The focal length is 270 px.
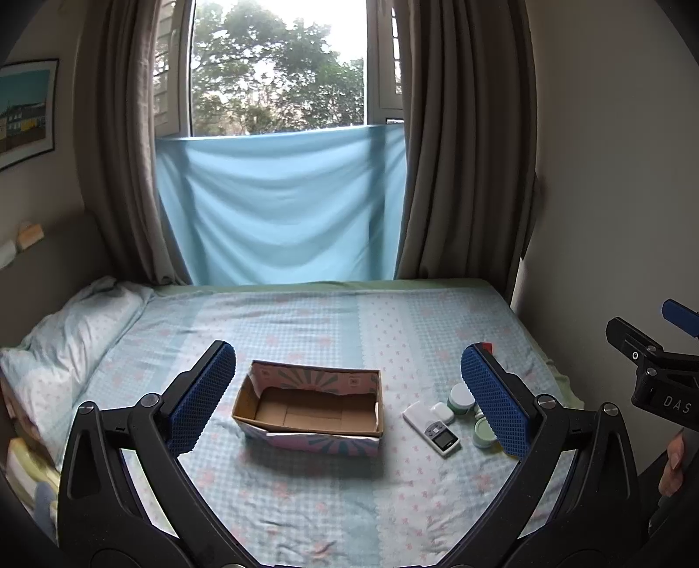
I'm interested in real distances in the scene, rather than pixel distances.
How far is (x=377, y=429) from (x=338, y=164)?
1016 mm

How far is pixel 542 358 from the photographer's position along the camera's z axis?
2.172ft

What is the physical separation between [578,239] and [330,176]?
1.043 metres

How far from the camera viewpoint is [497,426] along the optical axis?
0.076 meters

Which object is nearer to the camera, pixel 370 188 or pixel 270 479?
pixel 270 479

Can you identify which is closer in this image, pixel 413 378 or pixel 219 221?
pixel 413 378

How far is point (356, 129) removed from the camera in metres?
1.054

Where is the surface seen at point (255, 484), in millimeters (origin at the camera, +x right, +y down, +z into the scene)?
(-201, 462, 407)

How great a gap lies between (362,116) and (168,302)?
1.170m

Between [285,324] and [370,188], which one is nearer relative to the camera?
[285,324]

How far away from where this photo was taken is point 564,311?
2.502 feet

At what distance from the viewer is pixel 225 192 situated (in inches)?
45.09

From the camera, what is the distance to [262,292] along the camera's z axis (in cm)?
103.2

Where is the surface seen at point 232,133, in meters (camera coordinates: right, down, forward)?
(-0.542, -0.623, 1.052)

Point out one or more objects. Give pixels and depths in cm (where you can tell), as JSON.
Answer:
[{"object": "blue cloth", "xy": [280, 206], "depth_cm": 119.0}, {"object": "pillow", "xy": [74, 332]}, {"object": "box", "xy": [310, 409], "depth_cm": 60.2}]

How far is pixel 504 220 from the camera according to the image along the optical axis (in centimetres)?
100.3

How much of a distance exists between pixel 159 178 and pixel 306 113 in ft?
2.640

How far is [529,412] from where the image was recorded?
0.063 m
